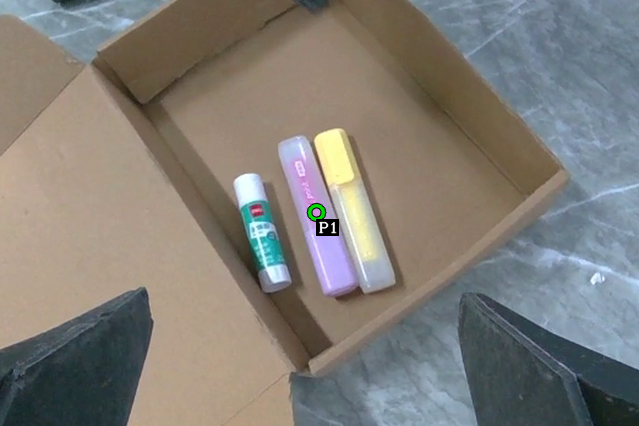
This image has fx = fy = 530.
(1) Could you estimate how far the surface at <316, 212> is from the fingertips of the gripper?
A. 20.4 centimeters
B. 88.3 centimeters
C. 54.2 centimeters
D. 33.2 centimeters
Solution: A
